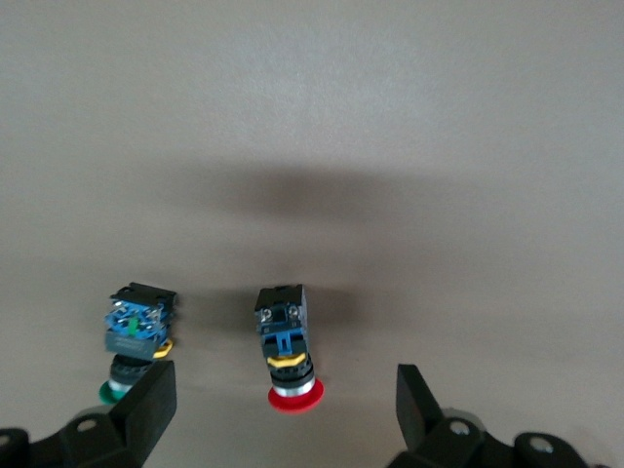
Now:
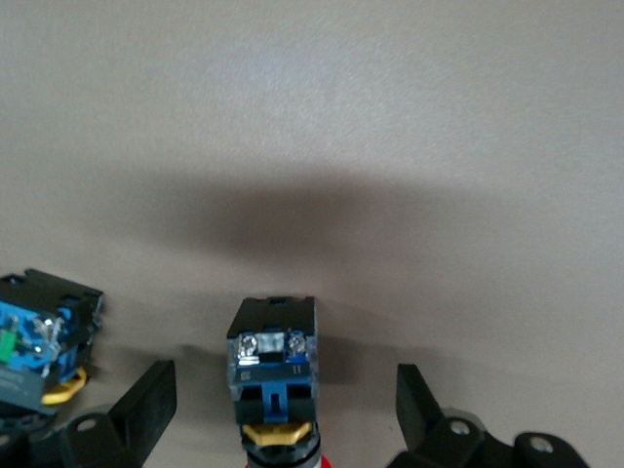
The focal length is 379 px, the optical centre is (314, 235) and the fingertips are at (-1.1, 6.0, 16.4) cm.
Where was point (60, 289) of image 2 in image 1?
[154, 292]
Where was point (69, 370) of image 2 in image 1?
[163, 340]
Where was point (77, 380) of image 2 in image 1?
[168, 345]
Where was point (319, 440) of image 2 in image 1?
[312, 364]
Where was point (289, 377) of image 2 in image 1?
[291, 329]
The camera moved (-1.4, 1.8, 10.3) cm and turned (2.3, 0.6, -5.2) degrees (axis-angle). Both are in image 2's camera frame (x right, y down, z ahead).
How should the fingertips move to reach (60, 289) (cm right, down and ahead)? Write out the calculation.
Same point in image 1: (154, 292)
Lens distortion: small
Corrected for the turn = (154, 292) rotated by (-2.3, -0.6, 5.2) degrees = (143, 293)
Shift in x = 143 - 60 = 83 px
Pixels from centre = 143 - 314 = -171 px
Depth = (focal length · move right - pixels from centre · move ahead) / shift = (379 · (-1.4) - (-171) · 10.3) / 83 = (-530.6 - (-1761.3)) / 83 = 1230.7 / 83 = 14.8 cm
Right of the camera = (x - centre x) · depth / focal length = (60 - 314) · 14.8 / 379 = -9.9 cm
Down from the camera = (y - centre y) · depth / focal length = (289 - 235) · 14.8 / 379 = 2.1 cm
From the fingertips = (right, down, depth) - fingertips = (-9.9, 2.1, 14.8) - (-1.1, 6.0, 16.4) = (-8.8, -3.9, -1.6) cm
Between the fingers? no
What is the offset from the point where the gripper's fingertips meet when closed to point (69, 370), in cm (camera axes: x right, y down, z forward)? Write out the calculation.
Same point in image 1: (163, 340)
Lens distortion: small
Corrected for the turn = (163, 340) rotated by (-2.3, -0.6, 5.2) degrees = (147, 342)
Shift in x = 147 - 69 = 78 px
Pixels from centre = 147 - 314 = -167 px
Depth = (focal length · move right - pixels from centre · move ahead) / shift = (379 · (-1.4) - (-167) · 10.3) / 78 = (-530.6 - (-1720.1)) / 78 = 1189.5 / 78 = 15.2 cm
Right of the camera ≈ -9.9 cm
Down from the camera ≈ 5.6 cm
From the fingertips = (right, down, depth) - fingertips = (-9.9, 5.6, 15.2) - (-1.1, 6.0, 16.4) = (-8.8, -0.4, -1.2) cm
Between the fingers? no
